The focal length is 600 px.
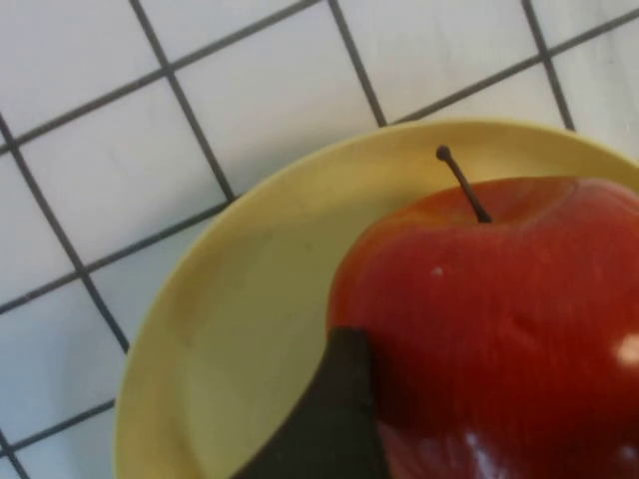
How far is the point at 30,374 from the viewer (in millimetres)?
185

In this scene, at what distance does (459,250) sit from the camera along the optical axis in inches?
3.86

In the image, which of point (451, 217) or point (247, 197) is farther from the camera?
point (247, 197)

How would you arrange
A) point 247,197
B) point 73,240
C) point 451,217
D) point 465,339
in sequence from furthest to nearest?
point 73,240, point 247,197, point 451,217, point 465,339

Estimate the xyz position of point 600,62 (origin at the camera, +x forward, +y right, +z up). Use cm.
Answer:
(17.1, 8.0, 5.2)

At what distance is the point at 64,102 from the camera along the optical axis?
17.1 cm

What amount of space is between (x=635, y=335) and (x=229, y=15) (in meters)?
0.131

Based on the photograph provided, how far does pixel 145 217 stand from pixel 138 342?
0.122 ft

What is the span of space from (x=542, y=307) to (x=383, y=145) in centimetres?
7.7

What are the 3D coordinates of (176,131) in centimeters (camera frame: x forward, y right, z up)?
(17.3, -4.0, 3.3)

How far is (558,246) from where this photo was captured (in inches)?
3.69

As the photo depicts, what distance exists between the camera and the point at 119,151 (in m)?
0.173

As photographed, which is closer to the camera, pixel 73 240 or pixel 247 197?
pixel 247 197

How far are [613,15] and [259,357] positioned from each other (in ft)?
0.461

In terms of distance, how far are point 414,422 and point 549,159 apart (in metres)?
0.099

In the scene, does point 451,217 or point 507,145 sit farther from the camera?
point 507,145

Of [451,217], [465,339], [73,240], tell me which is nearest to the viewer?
[465,339]

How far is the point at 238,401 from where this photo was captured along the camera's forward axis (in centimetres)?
18.5

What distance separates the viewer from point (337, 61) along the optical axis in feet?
0.557

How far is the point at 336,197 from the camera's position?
0.562ft

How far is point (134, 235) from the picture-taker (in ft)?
0.583

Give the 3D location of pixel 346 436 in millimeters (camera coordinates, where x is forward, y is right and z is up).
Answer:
(72, 4, -22)

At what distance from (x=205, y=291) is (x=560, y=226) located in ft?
0.351
